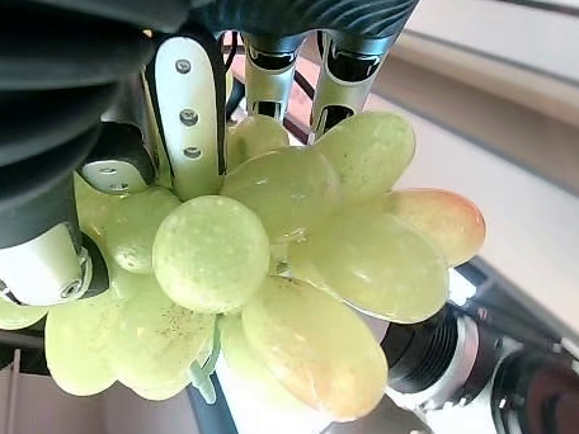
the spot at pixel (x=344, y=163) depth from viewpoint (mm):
113
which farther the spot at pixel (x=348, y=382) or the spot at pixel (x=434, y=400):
spot at pixel (x=434, y=400)
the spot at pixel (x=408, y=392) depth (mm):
298
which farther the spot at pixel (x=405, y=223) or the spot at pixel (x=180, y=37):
spot at pixel (x=405, y=223)
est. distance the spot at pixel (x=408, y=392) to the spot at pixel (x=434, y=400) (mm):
24
